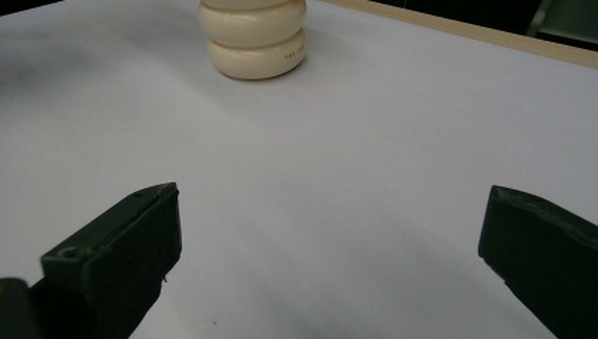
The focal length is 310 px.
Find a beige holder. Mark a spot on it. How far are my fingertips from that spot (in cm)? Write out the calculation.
Where the fingertips would meet: pixel (323, 187), depth ~ 11.2 cm
Beige holder: pixel (255, 45), depth ~ 27.4 cm
Forward = object depth - fingertip depth = 27.4 - 11.2 = 16.2 cm
Right of the fingertips ~ -4.7 cm
Down from the fingertips ~ -11.7 cm
Straight-line distance = sqrt(forward**2 + right**2 + down**2) = sqrt(16.2**2 + (-4.7)**2 + (-11.7)**2) = 20.5 cm
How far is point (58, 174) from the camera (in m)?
0.228
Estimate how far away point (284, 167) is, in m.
0.218
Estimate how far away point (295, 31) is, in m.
0.283
